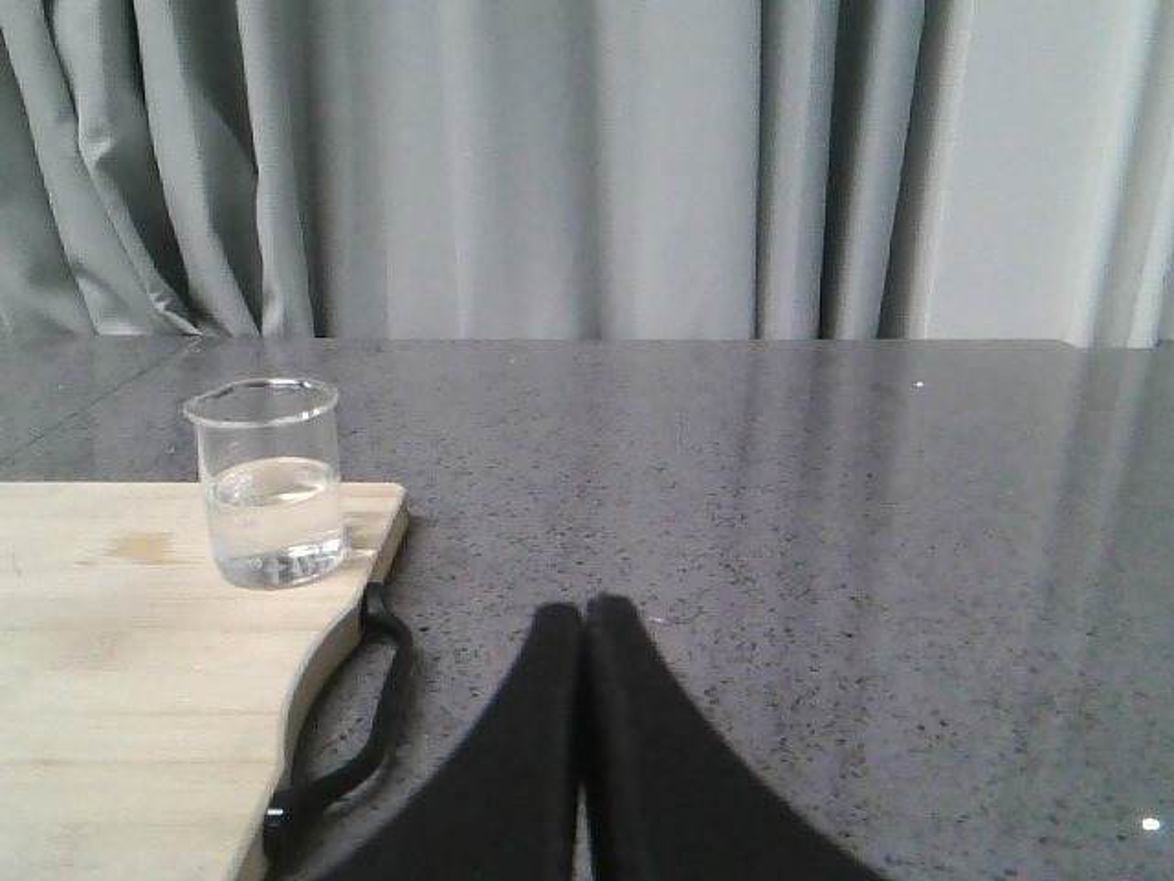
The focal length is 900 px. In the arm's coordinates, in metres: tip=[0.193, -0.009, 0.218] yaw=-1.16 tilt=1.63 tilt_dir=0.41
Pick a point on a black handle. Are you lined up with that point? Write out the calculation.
Black handle: pixel (296, 808)
Spot straight below the gripper: below the image
Error right in the image ≈ -0.075 m
Error up in the image ≈ 0.078 m
Image right, in the arm's axes = (cos(yaw), sin(yaw)) = (cos(-1.16), sin(-1.16)) = (0.399, -0.917)
Image up, in the arm's axes = (-sin(yaw), cos(yaw)) = (0.917, 0.399)
Move = error right · image right + error up · image up = -0.075 · (0.399, -0.917) + 0.078 · (0.917, 0.399) = (0.042, 0.100) m
New position = tip + move = (0.193, -0.009) + (0.042, 0.100) = (0.235, 0.091) m
Length of the move = √(0.042² + 0.100²) = 0.108 m
Lined up (within 0.02 m)? 0.108 ≥ 0.02, so no
